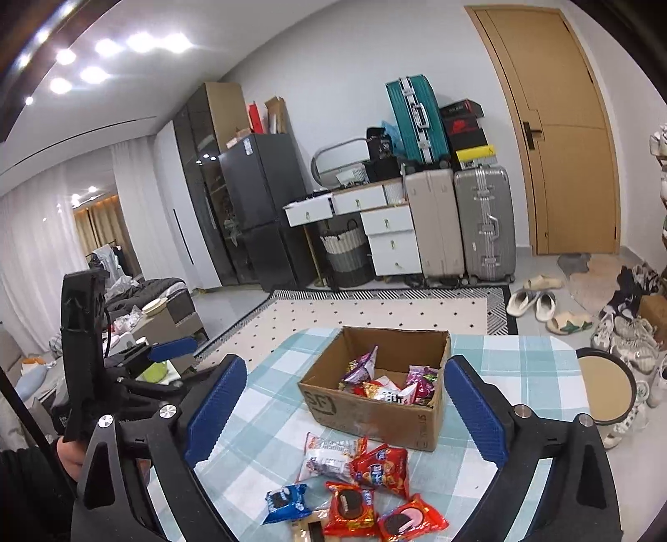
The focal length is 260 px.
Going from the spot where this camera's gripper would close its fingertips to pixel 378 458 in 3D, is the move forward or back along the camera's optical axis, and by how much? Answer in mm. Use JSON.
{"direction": "forward", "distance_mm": 160}

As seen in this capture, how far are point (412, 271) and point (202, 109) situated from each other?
3.096 m

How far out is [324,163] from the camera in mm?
2396

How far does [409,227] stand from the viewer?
6.179ft

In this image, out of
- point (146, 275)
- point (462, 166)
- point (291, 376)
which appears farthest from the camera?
point (146, 275)

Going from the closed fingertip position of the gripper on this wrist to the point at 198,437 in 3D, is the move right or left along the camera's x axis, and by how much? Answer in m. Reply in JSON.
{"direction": "left", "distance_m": 0.050}

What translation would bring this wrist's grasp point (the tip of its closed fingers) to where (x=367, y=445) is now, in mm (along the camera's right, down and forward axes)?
(34, 210, 218)

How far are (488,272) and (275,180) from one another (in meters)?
2.082

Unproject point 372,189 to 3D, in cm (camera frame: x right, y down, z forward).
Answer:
(21.4, -75.2, 185.5)

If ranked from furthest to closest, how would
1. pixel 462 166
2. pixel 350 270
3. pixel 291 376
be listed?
pixel 350 270
pixel 462 166
pixel 291 376

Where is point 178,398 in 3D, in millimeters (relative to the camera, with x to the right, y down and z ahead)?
(-117, 77, 139)

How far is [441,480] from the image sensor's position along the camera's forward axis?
0.274 metres

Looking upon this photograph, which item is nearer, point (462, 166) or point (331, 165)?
point (462, 166)

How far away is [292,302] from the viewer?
92.59 inches

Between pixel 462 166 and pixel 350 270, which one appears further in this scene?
pixel 350 270

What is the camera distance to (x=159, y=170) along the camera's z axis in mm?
2960

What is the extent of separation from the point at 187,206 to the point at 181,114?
1387 millimetres

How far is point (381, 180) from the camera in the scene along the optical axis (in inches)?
71.56

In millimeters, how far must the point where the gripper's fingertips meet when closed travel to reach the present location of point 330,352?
355

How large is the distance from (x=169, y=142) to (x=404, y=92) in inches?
132.02

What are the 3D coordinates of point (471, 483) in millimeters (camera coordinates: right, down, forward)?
(180, 279, 252)

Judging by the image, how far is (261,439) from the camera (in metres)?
0.451

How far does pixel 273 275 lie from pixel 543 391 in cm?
267.8

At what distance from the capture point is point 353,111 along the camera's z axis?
2050mm

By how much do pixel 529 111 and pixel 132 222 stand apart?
202.07 inches

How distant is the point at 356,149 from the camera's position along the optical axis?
7.136 feet

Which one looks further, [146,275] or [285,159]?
[146,275]
